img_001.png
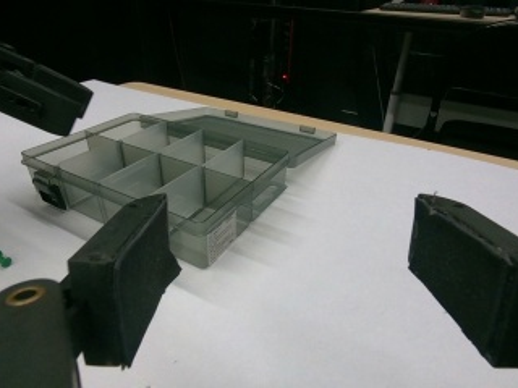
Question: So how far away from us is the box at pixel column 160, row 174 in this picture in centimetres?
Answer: 31.2 cm

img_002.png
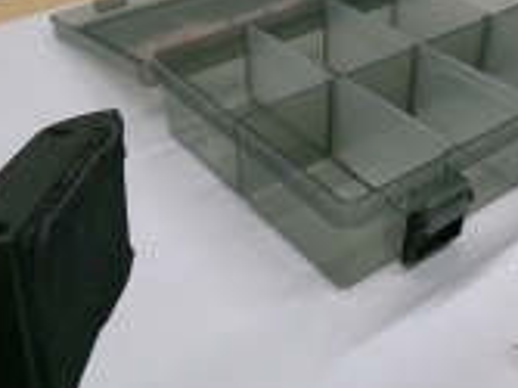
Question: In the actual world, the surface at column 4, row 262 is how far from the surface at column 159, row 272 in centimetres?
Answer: 18.2 cm

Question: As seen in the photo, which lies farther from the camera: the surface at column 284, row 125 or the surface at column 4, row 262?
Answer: The surface at column 284, row 125

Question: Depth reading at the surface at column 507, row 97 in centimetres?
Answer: 26.1 cm

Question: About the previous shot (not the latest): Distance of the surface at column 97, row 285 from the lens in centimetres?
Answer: 6.4 cm

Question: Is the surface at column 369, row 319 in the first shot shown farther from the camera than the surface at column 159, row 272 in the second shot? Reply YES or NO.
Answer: NO

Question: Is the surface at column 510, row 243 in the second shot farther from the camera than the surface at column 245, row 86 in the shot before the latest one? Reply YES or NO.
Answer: NO

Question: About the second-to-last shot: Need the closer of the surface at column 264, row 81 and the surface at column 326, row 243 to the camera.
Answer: The surface at column 326, row 243

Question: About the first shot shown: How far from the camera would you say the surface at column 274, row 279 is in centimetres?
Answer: 23.7 cm

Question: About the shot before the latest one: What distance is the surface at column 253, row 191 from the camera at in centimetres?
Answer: 26.6 cm

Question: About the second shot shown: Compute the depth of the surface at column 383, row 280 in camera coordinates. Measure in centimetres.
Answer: 23.9 cm

